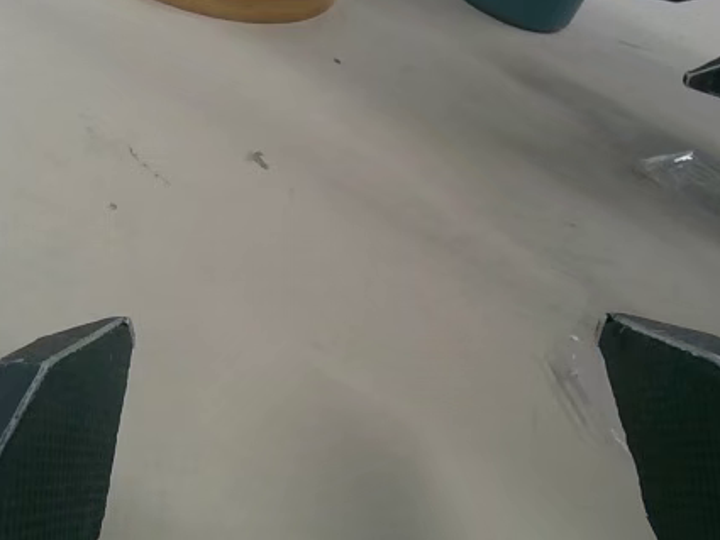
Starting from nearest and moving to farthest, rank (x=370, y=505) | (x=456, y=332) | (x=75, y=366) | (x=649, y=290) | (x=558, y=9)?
(x=75, y=366) < (x=370, y=505) < (x=456, y=332) < (x=649, y=290) < (x=558, y=9)

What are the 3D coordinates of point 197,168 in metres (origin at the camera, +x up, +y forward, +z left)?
(0.029, 0.190, 0.047)

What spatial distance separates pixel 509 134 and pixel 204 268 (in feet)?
0.496

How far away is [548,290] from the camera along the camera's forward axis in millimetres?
204

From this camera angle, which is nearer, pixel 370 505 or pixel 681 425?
pixel 681 425

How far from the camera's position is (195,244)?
6.57 inches

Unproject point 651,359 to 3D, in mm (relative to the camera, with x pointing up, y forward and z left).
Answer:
(-12, 88, -37)

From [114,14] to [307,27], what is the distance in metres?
0.081

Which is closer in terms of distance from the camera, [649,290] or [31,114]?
[31,114]

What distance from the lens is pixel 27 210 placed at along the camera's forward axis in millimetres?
156

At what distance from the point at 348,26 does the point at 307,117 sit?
0.283 ft

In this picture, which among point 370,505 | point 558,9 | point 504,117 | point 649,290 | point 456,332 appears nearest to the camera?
point 370,505

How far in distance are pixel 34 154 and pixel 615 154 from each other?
222 mm

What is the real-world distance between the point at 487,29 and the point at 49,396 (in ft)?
1.044

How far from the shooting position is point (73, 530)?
7.3 centimetres

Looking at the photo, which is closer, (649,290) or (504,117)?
(649,290)

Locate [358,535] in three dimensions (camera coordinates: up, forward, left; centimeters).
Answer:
(-5.0, 12.3, 0.0)

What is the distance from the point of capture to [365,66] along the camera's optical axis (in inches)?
10.68

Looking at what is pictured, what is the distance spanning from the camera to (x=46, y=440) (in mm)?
67

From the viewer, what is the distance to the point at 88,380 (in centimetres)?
8.0

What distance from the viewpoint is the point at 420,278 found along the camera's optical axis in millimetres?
187

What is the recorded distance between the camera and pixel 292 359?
0.491 ft

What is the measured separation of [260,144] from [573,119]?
0.152m
